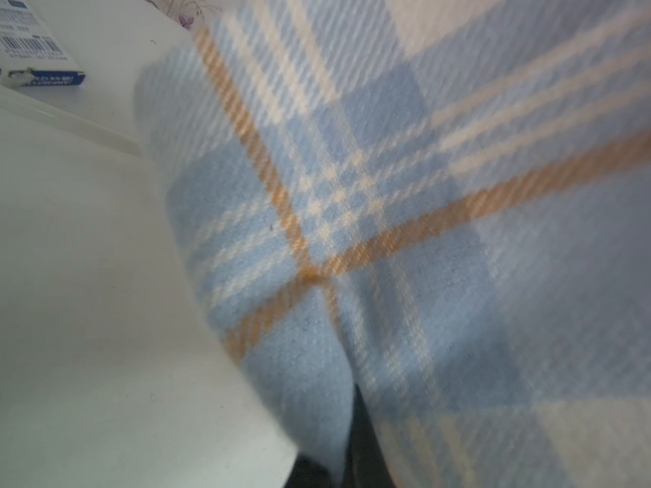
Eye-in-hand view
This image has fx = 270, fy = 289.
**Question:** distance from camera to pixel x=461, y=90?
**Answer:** ~0.062 m

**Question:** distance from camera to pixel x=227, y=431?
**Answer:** ~0.208 m

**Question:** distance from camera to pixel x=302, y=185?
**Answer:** ~0.076 m

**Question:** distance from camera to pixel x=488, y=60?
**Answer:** ~0.058 m

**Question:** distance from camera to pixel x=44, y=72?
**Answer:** ~0.212 m

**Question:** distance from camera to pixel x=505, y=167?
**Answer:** ~0.061 m

